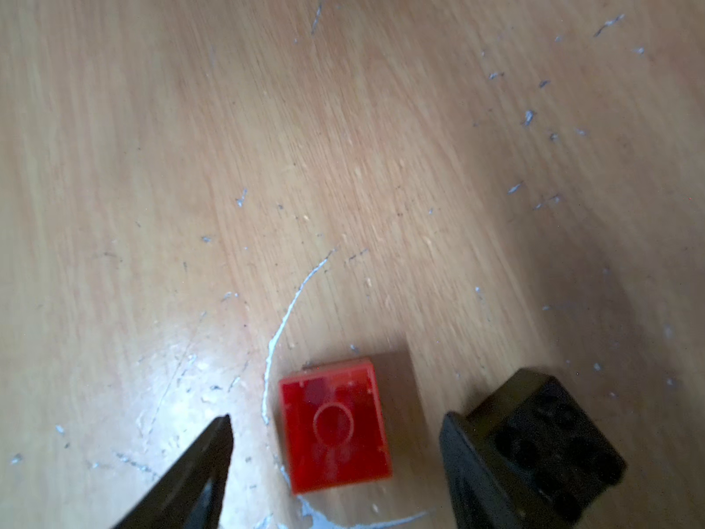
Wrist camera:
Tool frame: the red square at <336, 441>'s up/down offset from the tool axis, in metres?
down 0.003

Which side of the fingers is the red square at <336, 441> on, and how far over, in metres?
right 0.002

